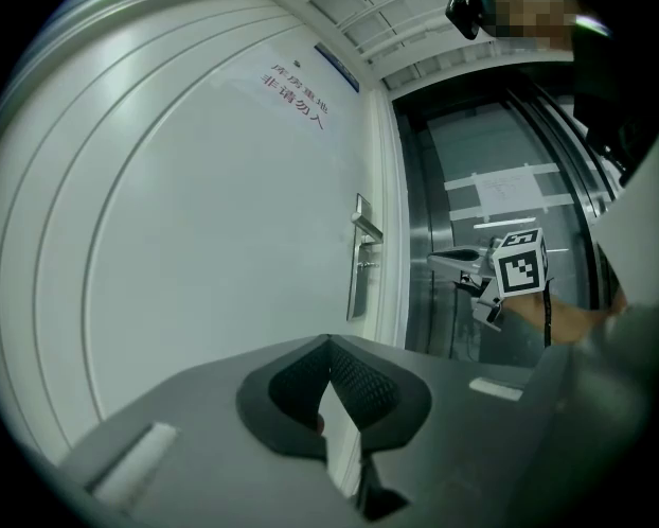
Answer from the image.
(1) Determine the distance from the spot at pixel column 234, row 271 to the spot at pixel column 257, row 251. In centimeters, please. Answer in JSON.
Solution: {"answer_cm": 4.4}
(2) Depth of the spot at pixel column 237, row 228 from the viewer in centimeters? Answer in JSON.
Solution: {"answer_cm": 19.7}
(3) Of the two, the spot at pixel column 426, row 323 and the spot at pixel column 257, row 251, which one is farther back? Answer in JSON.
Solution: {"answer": "spot at pixel column 426, row 323"}
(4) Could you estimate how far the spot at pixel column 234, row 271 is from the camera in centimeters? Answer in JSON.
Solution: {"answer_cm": 19.4}
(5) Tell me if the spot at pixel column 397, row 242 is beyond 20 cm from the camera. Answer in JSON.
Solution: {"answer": true}
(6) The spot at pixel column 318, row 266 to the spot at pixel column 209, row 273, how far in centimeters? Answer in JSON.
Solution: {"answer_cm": 18.4}
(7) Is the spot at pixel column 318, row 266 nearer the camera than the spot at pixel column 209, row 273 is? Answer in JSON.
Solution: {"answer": false}
